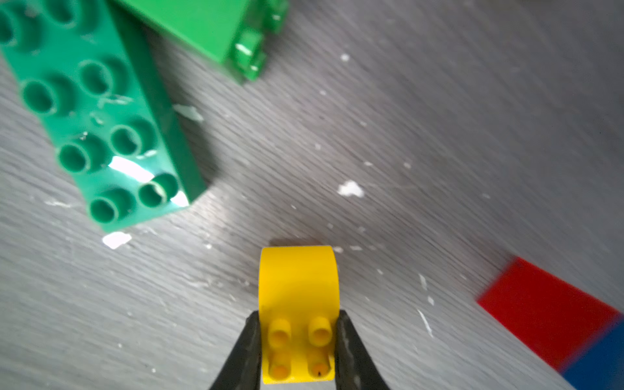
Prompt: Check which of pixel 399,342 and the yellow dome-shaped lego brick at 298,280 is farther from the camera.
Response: pixel 399,342

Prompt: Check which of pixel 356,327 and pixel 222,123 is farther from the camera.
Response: pixel 356,327

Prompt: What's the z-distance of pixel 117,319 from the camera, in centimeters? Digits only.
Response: 10.3

